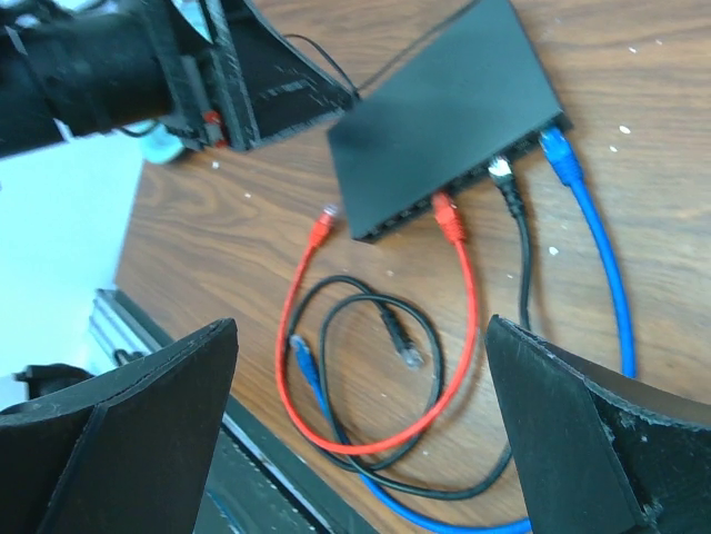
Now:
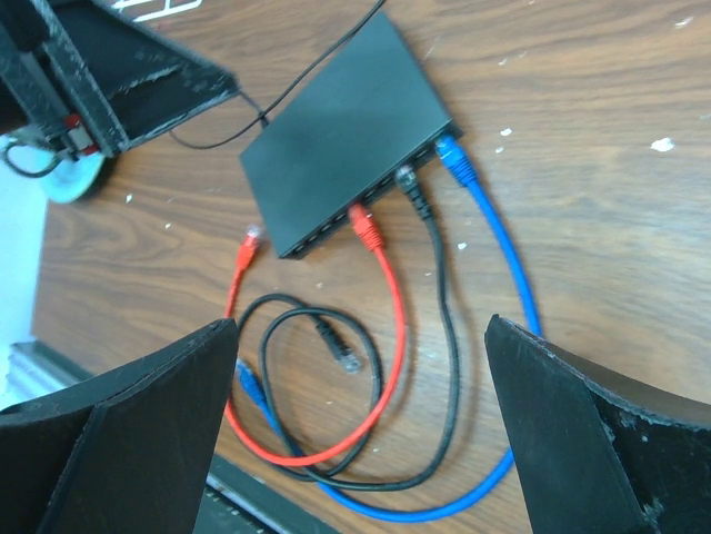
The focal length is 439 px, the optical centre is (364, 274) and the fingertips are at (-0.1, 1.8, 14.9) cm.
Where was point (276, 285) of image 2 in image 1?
[345, 267]
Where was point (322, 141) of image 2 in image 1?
[414, 124]
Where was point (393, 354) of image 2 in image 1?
[459, 356]
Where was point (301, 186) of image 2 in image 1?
[386, 169]
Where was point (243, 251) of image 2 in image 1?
[317, 229]
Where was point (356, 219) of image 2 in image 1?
[439, 208]
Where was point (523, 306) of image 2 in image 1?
[618, 326]
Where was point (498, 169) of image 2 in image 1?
[609, 170]
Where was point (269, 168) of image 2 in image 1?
[356, 148]
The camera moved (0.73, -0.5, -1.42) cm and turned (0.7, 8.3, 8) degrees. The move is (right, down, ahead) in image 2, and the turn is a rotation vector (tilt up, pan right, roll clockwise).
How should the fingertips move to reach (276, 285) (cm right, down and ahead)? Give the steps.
Same point in image 1: (345, 267)
Lens distortion: small
Without the rotation = (345, 267) rotated by (-0.7, -8.3, -8) degrees = (280, 280)
Shift in y = 280 − 285 = -5 px, too small to triangulate
Estimated depth ≈ 36.5 cm
Right of the camera = (x − centre x) × depth ÷ focal length = (276 − 364) × 36.5 ÷ 439 = -7.3 cm
Down from the camera = (y − centre y) × depth ÷ focal length = (285 − 274) × 36.5 ÷ 439 = 0.9 cm
Offset = (right, down, depth) − fingertips = (-7.3, 0.9, 36.5) − (-0.1, 1.8, 14.9) = (-7.2, -0.9, 21.6) cm
Is that point where the fingertips would close? no
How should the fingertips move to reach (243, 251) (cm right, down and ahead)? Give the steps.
Same point in image 1: (317, 229)
Lens distortion: small
Without the rotation = (317, 229) rotated by (-0.7, -8.3, -8) degrees = (246, 245)
Shift in y = 245 − 251 = -6 px, too small to triangulate
Estimated depth ≈ 36.9 cm
Right of the camera = (x − centre x) × depth ÷ focal length = (243 − 364) × 36.9 ÷ 439 = -10.2 cm
Down from the camera = (y − centre y) × depth ÷ focal length = (251 − 274) × 36.9 ÷ 439 = -1.9 cm
Offset = (right, down, depth) − fingertips = (-10.2, -1.9, 36.9) − (-0.1, 1.8, 14.9) = (-10.1, -3.7, 22.0) cm
Is that point where the fingertips would close? no
